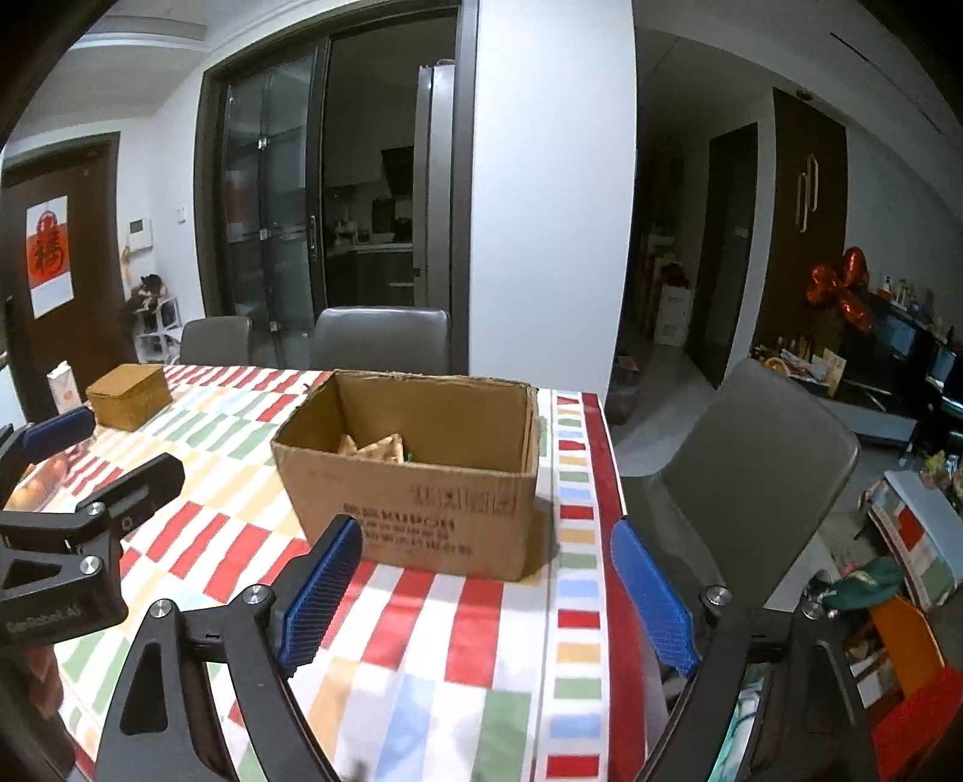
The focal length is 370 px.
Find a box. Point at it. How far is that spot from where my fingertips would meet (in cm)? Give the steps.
Where the fingertips would meet: pixel (490, 516), depth ≈ 12.9 cm
Box: pixel (456, 509), depth ≈ 28.9 cm
Ahead = object depth - fingertip depth = 28.9 - 12.9 = 16.0 cm
Right of the fingertips ≈ -2.5 cm
Down from the fingertips ≈ 3.9 cm
Total distance = sqrt(ahead^2 + right^2 + down^2) = sqrt(16.0^2 + (-2.5)^2 + 3.9^2) = 16.7 cm
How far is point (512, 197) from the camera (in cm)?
118.6
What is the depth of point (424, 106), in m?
1.227
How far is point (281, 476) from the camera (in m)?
0.301
